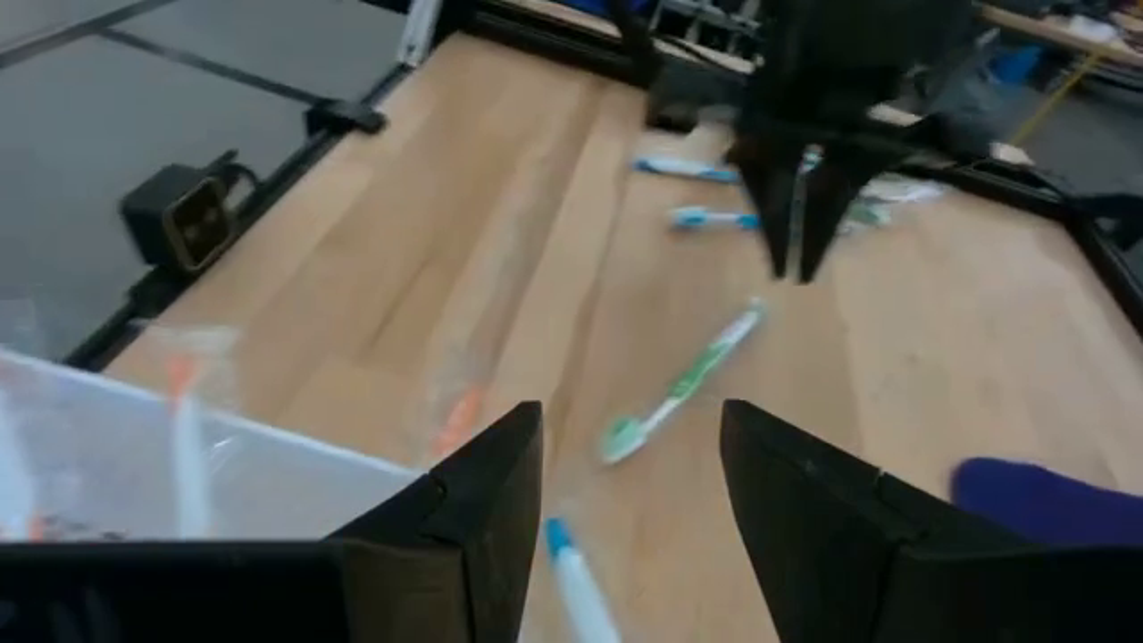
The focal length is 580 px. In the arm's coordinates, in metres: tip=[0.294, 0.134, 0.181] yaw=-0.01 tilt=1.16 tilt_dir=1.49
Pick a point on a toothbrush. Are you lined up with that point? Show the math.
Toothbrush: pixel (629, 434)
Spot straight below the gripper: below the picture
Error right in the picture ≈ 0.052 m
Error up in the picture ≈ 0.126 m
Picture right, in the arm's axes = (cos(yaw), sin(yaw)) = (cos(-0.01), sin(-0.01)) = (1.000, -0.010)
Picture up, in the arm's axes = (-sin(yaw), cos(yaw)) = (0.010, 1.000)
Move = error right × picture right + error up × picture up = 0.052 × (1.000, -0.010) + 0.126 × (0.010, 1.000) = (0.053, 0.125) m
Target = tip + move = (0.294, 0.134) + (0.053, 0.125) = (0.347, 0.259) m
Distance to move = √(0.053² + 0.125²) = 0.136 m
Lined up (within 0.02 m)? 0.136 ≥ 0.02, so no
